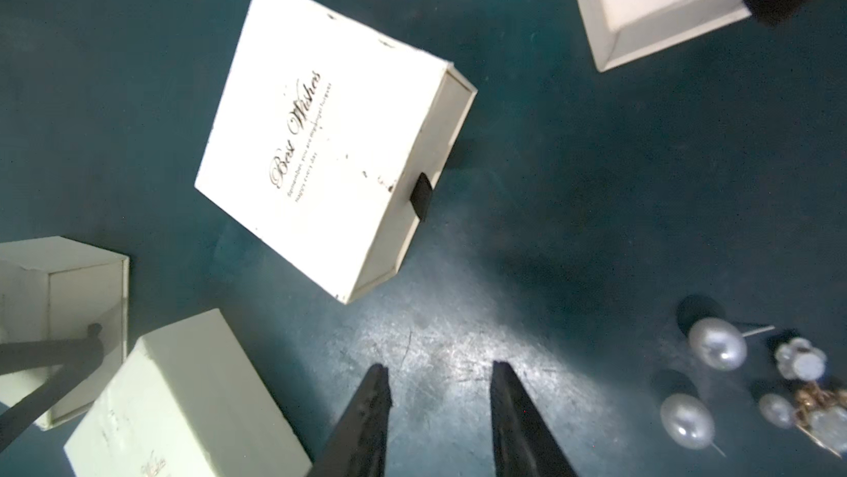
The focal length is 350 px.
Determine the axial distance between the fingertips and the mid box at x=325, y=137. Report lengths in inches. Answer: ~1.8 in
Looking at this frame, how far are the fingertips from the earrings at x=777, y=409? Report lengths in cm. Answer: ~10.5 cm
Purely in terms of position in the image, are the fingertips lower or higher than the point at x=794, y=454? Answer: higher
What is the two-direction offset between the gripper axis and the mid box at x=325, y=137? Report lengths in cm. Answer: 3.4 cm left and 5.2 cm up
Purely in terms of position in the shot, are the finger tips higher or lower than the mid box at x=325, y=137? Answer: lower
